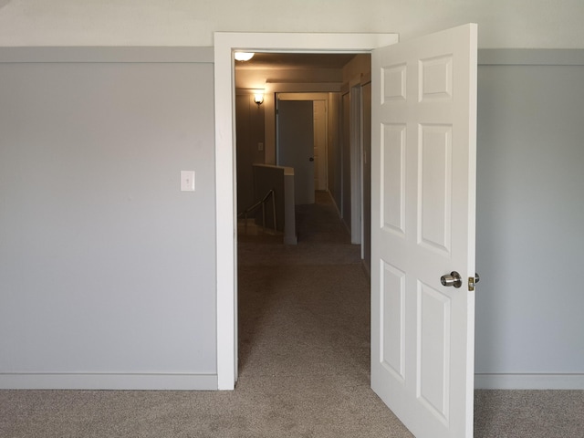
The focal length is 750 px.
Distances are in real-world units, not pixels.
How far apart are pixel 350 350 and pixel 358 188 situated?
14.2 ft

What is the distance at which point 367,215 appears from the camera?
7.96 metres

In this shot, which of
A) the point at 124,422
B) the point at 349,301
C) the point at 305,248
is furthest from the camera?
the point at 305,248

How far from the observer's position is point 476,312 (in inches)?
167

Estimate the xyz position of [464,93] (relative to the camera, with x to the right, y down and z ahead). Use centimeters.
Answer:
(69, -51, 303)

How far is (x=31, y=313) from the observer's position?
4.27 meters

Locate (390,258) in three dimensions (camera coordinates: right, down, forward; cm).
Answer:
(50, 20, 387)

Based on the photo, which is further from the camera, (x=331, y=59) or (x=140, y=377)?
(x=331, y=59)

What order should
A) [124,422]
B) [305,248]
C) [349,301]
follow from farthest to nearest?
[305,248]
[349,301]
[124,422]

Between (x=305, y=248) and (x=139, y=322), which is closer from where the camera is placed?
(x=139, y=322)

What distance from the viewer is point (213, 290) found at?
4242mm

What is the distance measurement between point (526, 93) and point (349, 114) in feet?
17.6

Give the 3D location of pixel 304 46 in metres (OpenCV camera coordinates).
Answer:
(0.07, -0.92, 4.04)

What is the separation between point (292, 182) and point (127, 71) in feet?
17.6

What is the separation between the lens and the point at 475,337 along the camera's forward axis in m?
4.23

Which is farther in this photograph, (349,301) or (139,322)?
(349,301)

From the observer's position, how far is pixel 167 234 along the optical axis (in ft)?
13.8

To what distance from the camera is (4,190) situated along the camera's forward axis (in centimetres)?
419

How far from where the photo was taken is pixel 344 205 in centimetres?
1075

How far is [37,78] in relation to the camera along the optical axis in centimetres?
411

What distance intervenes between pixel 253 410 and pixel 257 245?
212 inches

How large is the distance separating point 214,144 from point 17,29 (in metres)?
1.23

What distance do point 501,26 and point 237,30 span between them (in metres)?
1.42
